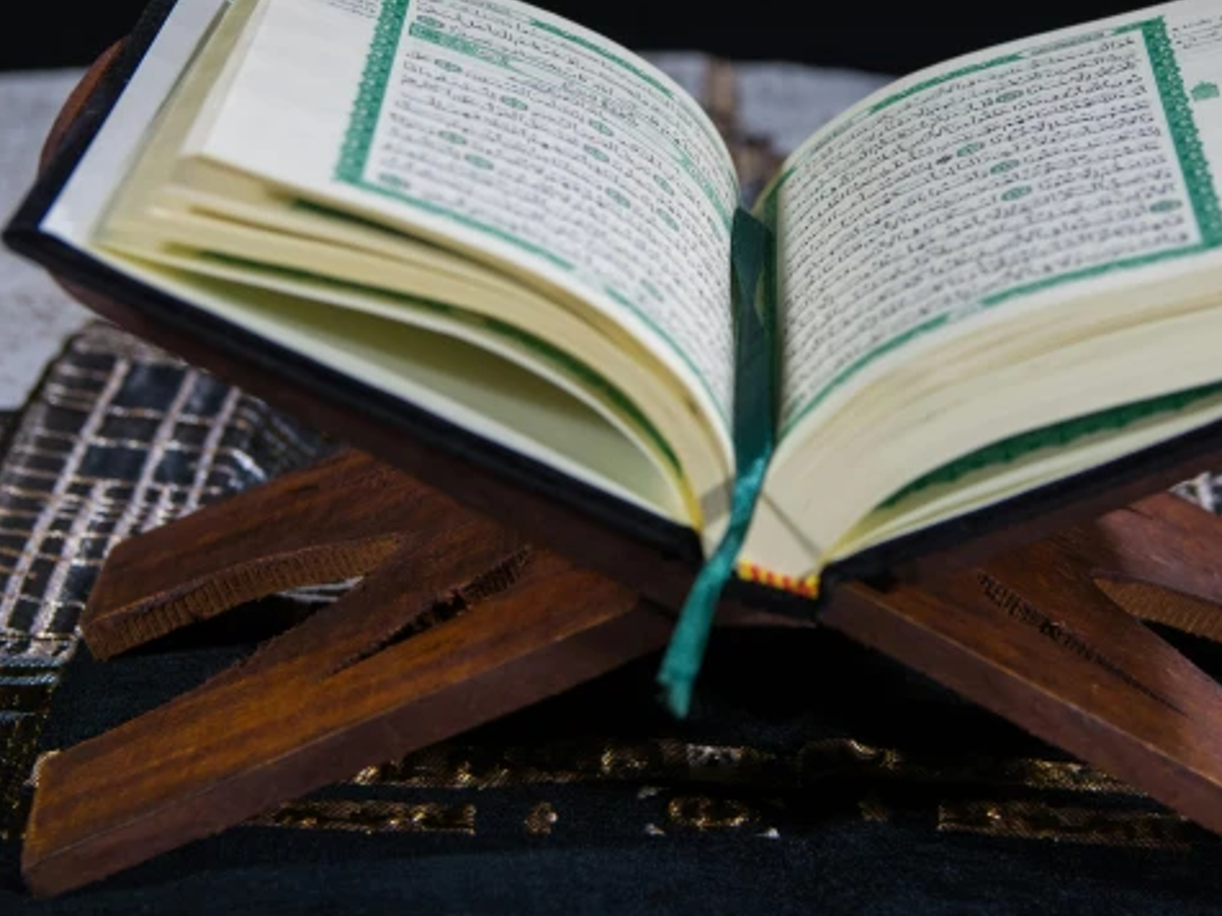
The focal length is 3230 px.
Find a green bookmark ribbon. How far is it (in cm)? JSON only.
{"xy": [747, 456], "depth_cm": 55.6}
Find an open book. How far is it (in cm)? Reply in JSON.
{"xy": [803, 297], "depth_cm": 59.0}
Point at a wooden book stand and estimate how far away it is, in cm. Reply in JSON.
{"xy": [611, 600], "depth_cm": 57.5}
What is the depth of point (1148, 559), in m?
0.637
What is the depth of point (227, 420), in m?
0.741
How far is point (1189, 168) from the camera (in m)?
0.571
